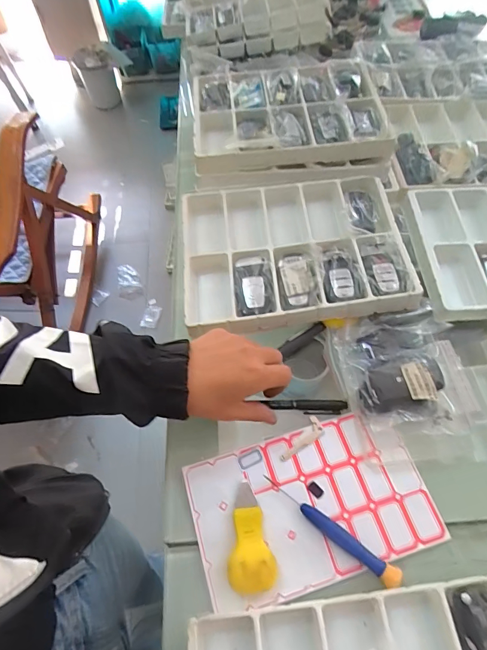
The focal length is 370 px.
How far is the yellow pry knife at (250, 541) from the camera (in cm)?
30.5
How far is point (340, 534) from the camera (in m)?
0.300
